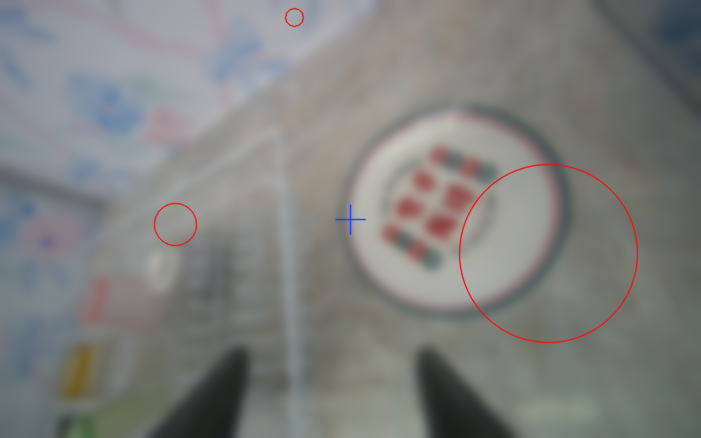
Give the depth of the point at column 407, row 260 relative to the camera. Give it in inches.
The range from the camera to the point at column 407, row 260 is 10.2 in.

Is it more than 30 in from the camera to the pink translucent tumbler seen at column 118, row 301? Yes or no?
No

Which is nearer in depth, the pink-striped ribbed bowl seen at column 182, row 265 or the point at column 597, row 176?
The pink-striped ribbed bowl seen at column 182, row 265 and the point at column 597, row 176 differ in depth, and the closer of them is the point at column 597, row 176.

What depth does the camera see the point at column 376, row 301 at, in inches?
The estimated depth of the point at column 376, row 301 from the camera is 11.3 in.

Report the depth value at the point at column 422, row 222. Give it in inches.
The point at column 422, row 222 appears at a camera distance of 10.4 in.

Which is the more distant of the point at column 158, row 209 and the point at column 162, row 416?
Given the point at column 158, row 209 and the point at column 162, row 416, the farther one from the lens is the point at column 158, row 209.

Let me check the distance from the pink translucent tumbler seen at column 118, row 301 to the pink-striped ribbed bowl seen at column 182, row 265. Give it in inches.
As the crow flies, the pink translucent tumbler seen at column 118, row 301 to the pink-striped ribbed bowl seen at column 182, row 265 is 4.6 in.

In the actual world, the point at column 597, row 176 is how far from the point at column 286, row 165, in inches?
The direct distance between the point at column 597, row 176 and the point at column 286, row 165 works out to 14.9 in.

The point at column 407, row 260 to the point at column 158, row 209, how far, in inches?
The Euclidean distance from the point at column 407, row 260 to the point at column 158, row 209 measures 23.7 in.

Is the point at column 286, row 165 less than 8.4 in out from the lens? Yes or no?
No

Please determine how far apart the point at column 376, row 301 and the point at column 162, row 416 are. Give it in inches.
The actual distance between the point at column 376, row 301 and the point at column 162, row 416 is close to 12.1 in.

